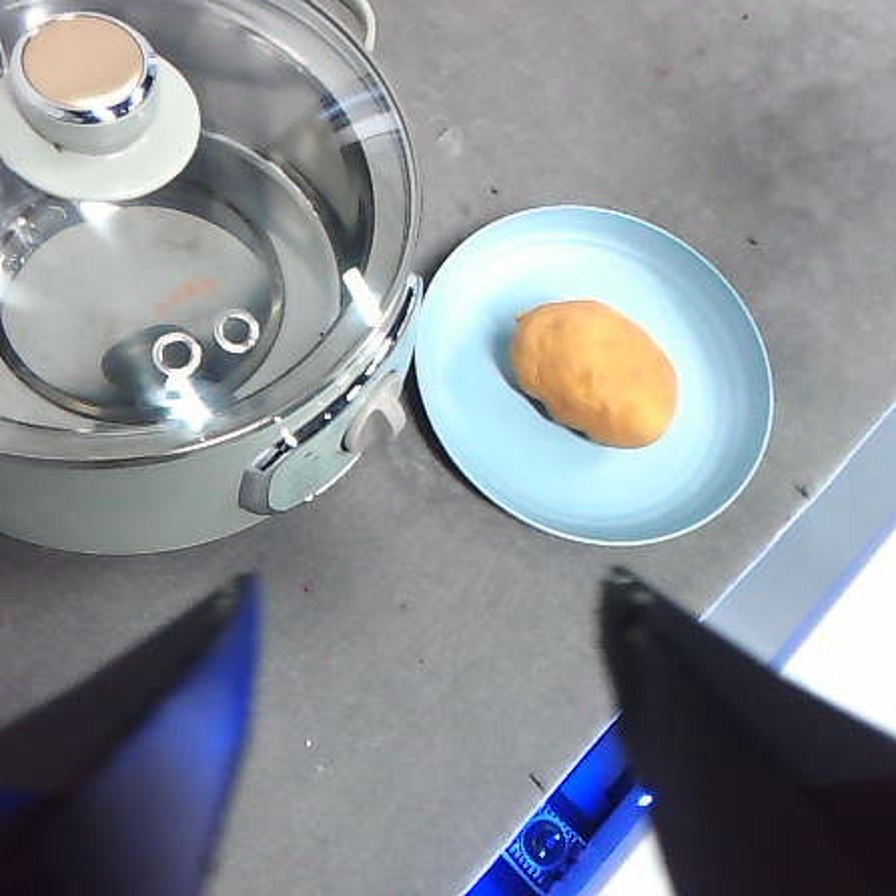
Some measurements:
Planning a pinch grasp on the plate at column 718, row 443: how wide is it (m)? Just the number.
0.199
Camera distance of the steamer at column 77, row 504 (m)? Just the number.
0.337
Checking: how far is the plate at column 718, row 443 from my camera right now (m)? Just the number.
0.495
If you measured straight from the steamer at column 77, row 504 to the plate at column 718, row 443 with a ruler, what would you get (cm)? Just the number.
32.8
